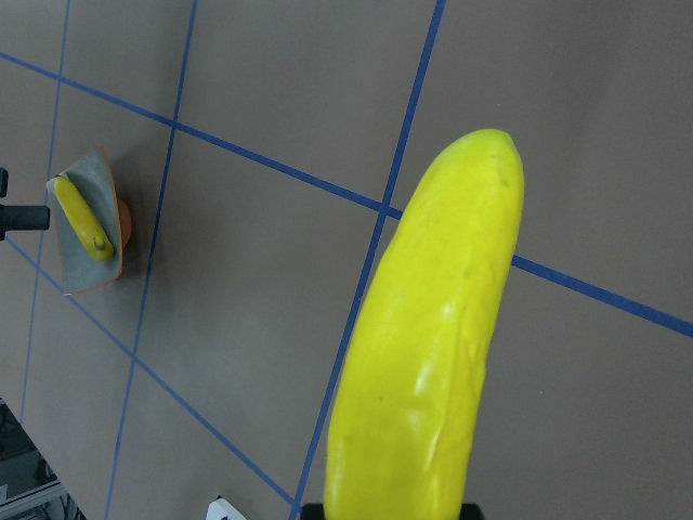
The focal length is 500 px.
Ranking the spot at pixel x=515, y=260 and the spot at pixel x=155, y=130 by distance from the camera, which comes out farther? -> The spot at pixel x=155, y=130.
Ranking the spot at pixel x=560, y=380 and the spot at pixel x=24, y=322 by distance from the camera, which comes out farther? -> The spot at pixel x=24, y=322.
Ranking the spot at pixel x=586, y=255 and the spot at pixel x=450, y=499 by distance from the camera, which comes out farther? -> The spot at pixel x=586, y=255.
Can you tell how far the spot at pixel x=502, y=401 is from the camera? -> Roughly 18.2 inches.
